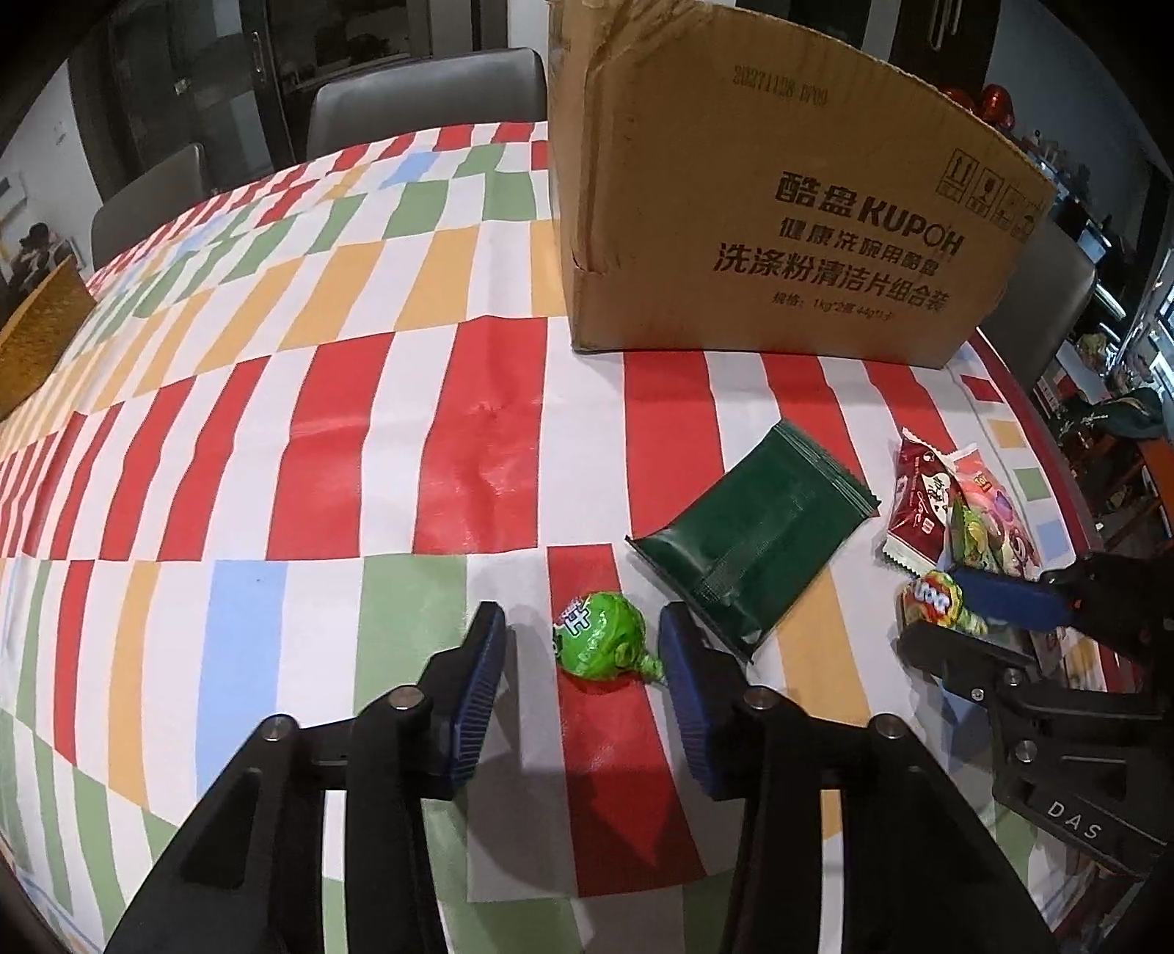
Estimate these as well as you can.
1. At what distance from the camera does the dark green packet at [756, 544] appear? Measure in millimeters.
around 134mm
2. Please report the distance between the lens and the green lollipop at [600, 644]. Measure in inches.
around 4.1in
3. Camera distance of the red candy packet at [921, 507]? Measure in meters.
around 0.134m
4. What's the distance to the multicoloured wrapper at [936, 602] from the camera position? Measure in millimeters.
around 113mm
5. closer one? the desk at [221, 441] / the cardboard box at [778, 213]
the cardboard box
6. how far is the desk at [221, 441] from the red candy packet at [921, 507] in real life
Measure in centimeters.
around 29.6cm
